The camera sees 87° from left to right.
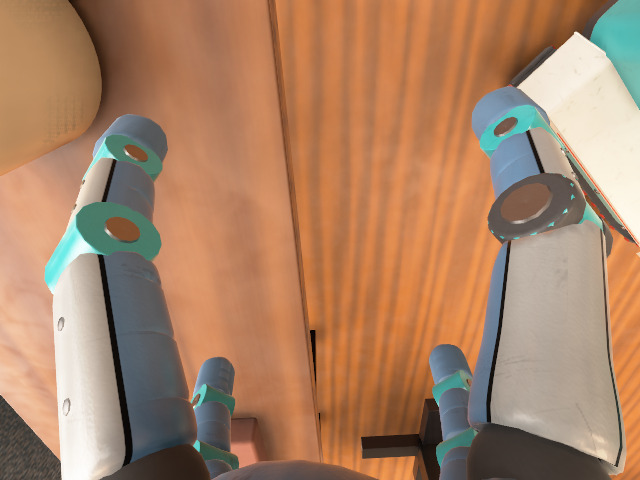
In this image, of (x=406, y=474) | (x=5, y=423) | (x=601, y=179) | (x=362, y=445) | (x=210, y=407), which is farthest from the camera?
(x=406, y=474)

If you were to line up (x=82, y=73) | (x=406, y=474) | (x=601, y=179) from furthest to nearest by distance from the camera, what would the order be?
(x=406, y=474) > (x=601, y=179) > (x=82, y=73)

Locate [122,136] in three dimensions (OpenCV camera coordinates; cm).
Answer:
(-4.8, -2.5, 8.2)

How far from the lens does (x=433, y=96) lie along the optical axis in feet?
2.034

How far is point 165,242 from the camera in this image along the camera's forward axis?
23.7 cm

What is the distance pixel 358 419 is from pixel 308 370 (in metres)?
0.990

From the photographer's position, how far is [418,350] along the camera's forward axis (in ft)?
3.213

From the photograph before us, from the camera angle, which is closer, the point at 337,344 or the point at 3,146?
the point at 3,146

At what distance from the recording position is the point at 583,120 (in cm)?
52.1

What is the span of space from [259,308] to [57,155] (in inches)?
6.60

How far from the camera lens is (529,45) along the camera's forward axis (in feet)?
1.904

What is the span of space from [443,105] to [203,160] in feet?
1.830

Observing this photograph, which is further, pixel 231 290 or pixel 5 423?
pixel 5 423

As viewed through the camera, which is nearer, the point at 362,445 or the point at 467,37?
the point at 467,37

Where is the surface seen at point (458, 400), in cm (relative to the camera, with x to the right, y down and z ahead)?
(5.0, 5.8, 12.0)

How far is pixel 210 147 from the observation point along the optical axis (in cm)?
20.3

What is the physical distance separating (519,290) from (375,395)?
45.63 inches

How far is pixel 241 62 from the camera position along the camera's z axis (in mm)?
180

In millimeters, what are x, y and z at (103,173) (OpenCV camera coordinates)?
(-45, -14, 70)

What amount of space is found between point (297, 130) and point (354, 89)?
0.422 feet

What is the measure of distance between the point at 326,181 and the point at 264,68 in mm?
524

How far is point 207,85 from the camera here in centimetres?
18.5

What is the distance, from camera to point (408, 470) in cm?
134.8
